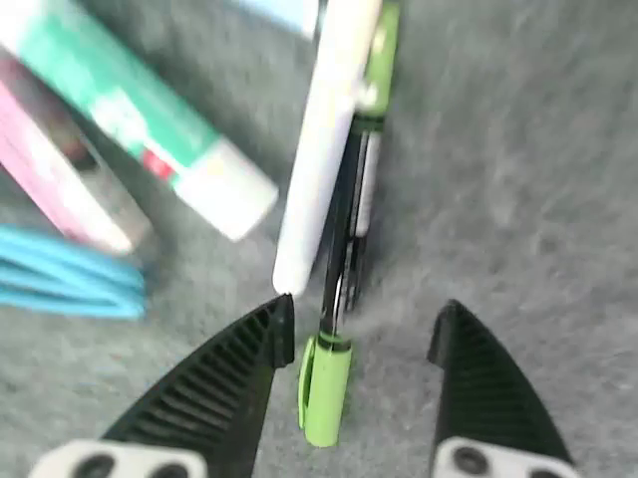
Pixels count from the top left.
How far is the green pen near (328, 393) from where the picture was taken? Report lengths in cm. 14.6 centimetres
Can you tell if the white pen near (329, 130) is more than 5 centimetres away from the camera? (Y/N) Y
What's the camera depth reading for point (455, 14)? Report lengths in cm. 11.7 centimetres
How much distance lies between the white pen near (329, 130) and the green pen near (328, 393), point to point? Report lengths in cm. 8.4 centimetres
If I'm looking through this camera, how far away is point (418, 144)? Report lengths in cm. 12.9 centimetres
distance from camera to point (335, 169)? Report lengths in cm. 12.3 centimetres
